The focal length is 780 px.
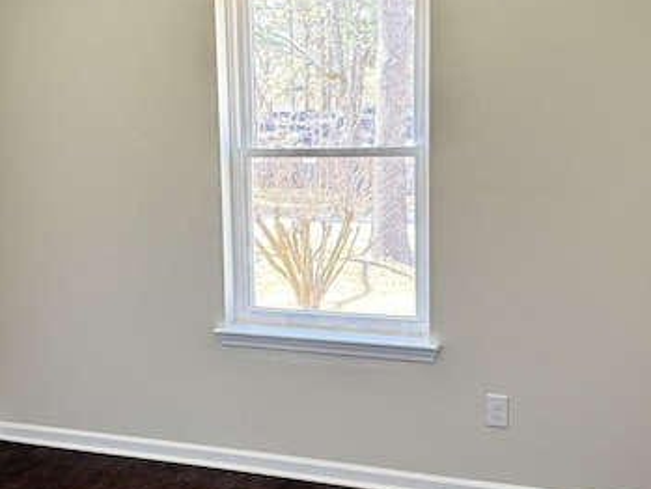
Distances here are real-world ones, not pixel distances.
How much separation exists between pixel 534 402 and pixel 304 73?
1515 mm

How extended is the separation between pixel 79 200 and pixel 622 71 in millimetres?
2193

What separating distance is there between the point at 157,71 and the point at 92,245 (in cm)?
80

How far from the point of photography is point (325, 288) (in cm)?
317

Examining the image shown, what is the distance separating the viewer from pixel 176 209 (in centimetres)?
318

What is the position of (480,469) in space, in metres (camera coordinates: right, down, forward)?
(0.58, 0.85, 2.98)

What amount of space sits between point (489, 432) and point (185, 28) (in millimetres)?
1950

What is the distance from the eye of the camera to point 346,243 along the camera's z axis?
311cm

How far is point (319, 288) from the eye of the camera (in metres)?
3.18

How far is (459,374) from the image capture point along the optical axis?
2.96m

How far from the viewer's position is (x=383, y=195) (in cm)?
304

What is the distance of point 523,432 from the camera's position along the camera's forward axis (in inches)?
115

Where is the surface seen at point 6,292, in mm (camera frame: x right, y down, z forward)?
(-1445, 215, 3479)

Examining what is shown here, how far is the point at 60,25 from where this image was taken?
321cm

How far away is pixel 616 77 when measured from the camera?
2634 millimetres

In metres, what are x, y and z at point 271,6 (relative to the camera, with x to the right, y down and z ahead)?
(-0.22, -0.95, 3.07)

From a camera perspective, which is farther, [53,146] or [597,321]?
[53,146]

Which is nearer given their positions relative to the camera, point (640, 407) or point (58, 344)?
point (640, 407)

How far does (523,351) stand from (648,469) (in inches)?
22.8

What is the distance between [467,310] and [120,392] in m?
1.55
